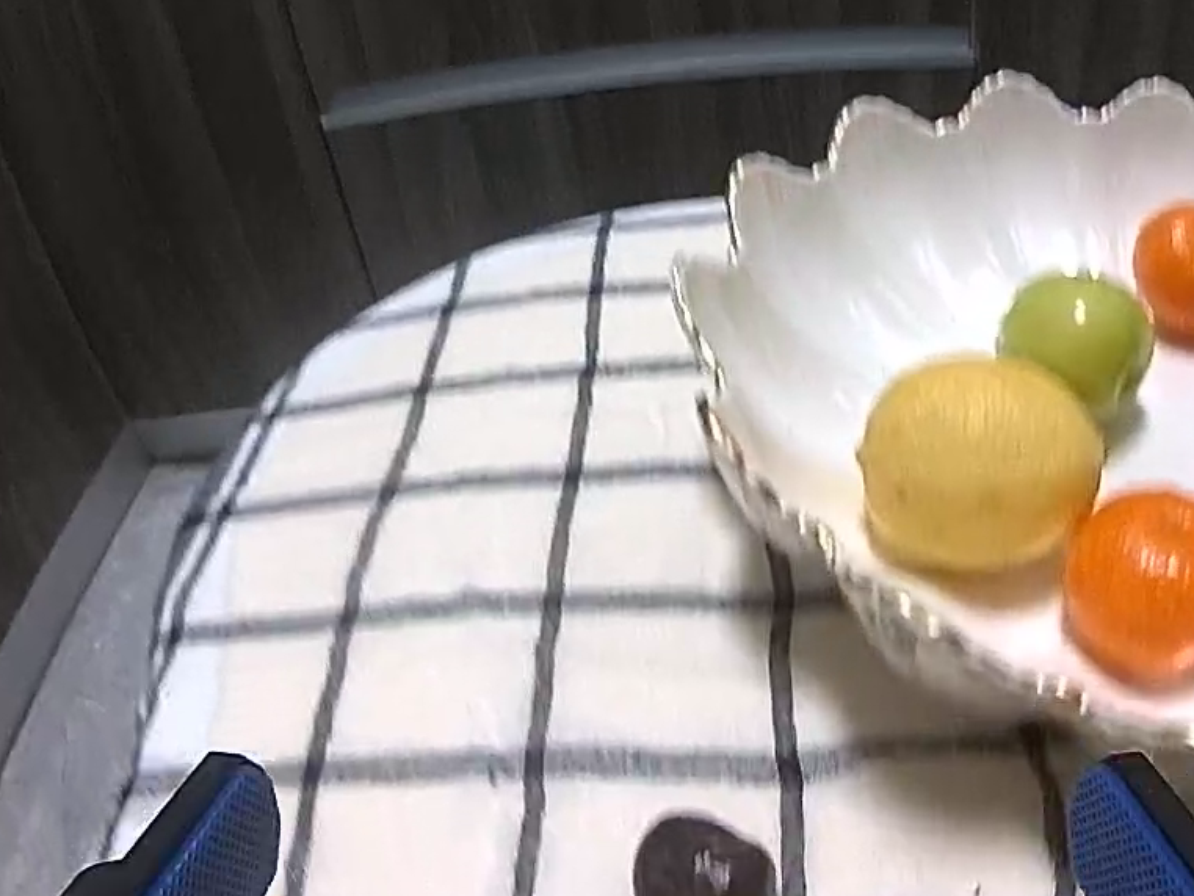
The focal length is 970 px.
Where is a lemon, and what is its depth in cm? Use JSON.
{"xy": [976, 450], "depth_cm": 21.6}
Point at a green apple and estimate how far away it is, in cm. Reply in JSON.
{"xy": [1089, 331], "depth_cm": 25.1}
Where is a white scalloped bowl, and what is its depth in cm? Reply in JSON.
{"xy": [871, 259], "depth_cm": 31.9}
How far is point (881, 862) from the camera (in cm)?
20.1
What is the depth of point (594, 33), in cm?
75.6
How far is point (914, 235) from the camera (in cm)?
32.7
